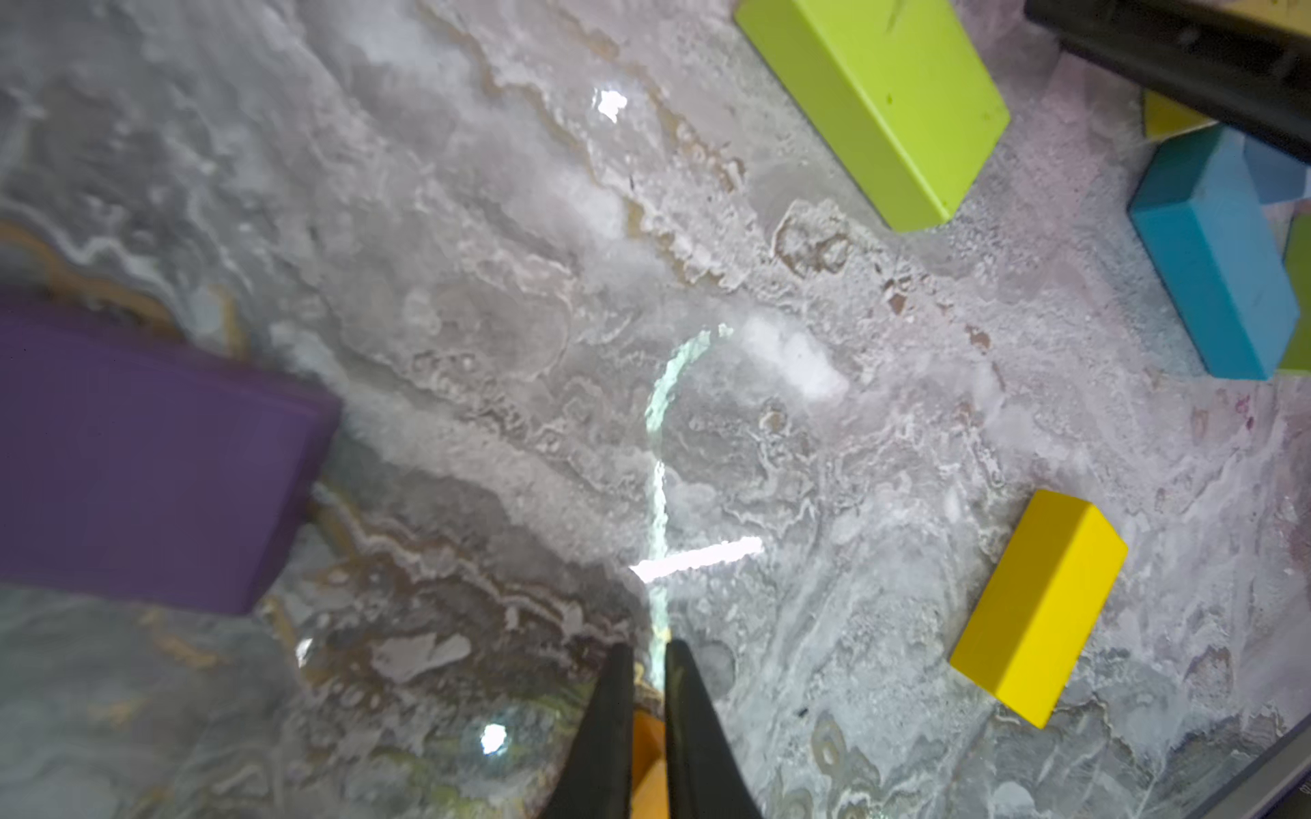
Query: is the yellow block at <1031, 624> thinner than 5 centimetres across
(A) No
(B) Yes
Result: (B) Yes
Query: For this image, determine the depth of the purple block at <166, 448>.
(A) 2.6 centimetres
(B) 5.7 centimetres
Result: (B) 5.7 centimetres
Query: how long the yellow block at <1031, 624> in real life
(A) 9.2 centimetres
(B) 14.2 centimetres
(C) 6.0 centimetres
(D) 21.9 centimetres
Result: (C) 6.0 centimetres
